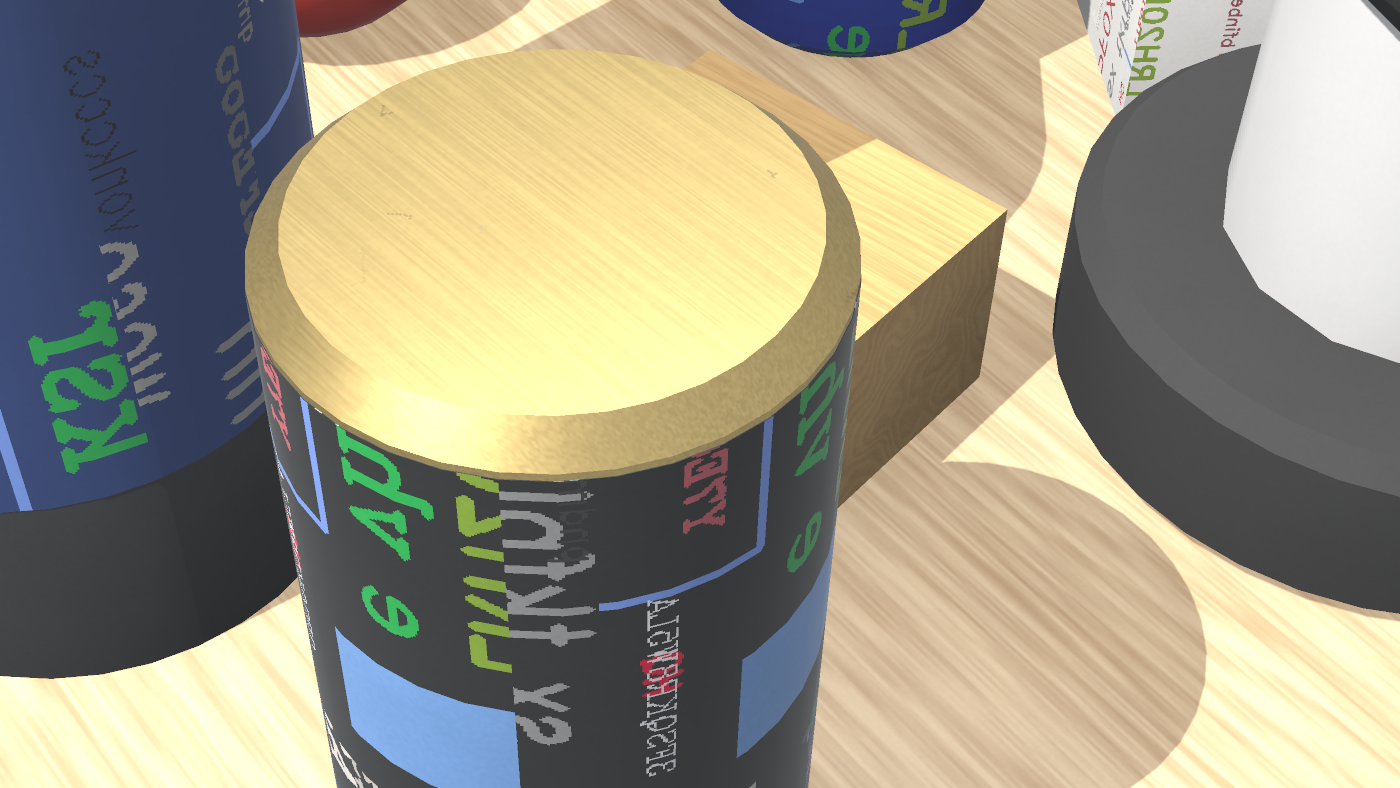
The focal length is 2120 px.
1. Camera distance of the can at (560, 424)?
~0.205m
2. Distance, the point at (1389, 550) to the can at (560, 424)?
~0.175m
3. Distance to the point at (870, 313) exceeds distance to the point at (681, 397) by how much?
~0.126m
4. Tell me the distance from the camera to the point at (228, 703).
~0.328m
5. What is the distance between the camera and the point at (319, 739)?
~0.324m
